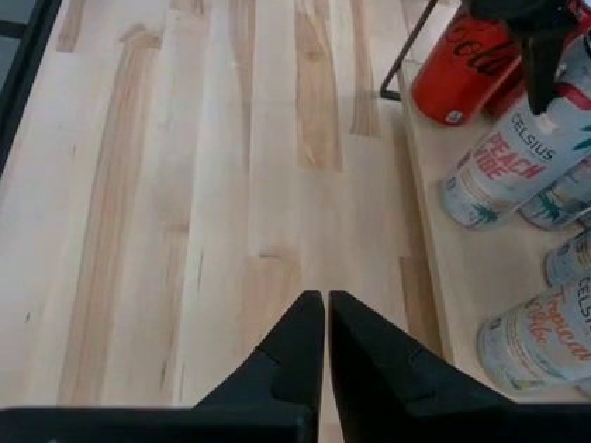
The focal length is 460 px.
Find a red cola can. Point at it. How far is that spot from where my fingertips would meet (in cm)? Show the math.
Where the fingertips would meet: pixel (334, 314), depth ≈ 10.9 cm
Red cola can: pixel (472, 61), depth ≈ 35.3 cm
Ahead = object depth - fingertip depth = 35.3 - 10.9 = 24.4 cm
Right of the fingertips ≈ 13.0 cm
Down from the fingertips ≈ -15.5 cm
Straight-line distance = √(ahead² + right² + down²) = √(24.4² + 13.0² + (-15.5)²) = 31.7 cm
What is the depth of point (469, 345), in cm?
32.2
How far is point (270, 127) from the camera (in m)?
0.428
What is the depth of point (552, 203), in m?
0.364
